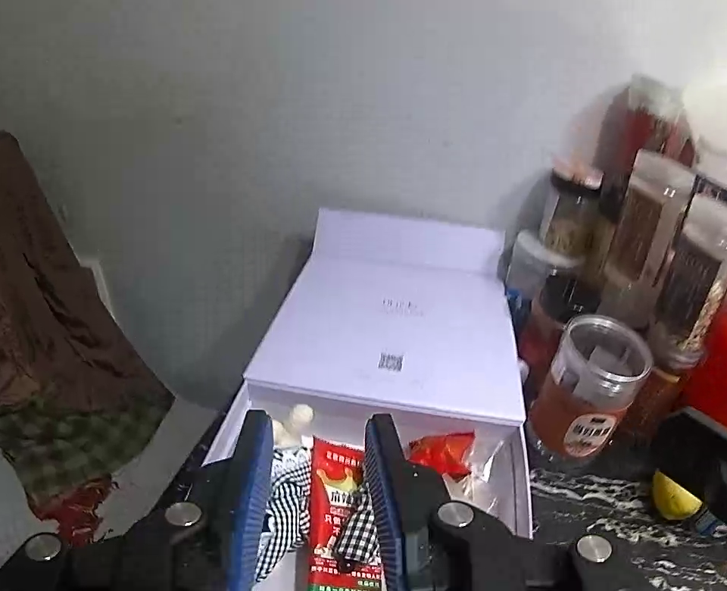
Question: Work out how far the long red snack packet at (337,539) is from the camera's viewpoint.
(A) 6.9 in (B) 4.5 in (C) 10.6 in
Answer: C

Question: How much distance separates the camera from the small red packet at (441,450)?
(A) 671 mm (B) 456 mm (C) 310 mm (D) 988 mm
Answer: C

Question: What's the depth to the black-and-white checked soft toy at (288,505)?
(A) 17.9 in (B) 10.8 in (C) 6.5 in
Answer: B

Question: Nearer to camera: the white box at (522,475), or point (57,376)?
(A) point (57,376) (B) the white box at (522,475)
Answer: B

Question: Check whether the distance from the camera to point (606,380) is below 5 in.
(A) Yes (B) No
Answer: B

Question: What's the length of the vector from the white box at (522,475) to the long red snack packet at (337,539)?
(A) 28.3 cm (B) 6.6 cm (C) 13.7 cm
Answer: C

